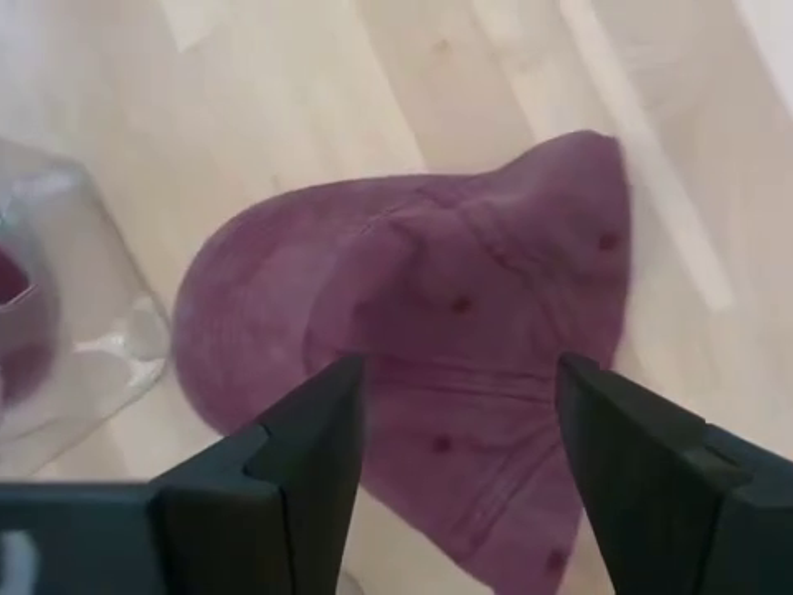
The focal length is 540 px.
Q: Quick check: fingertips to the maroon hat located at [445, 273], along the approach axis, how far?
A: The axial distance from the jaws to the maroon hat located at [445, 273] is 0.102 meters.
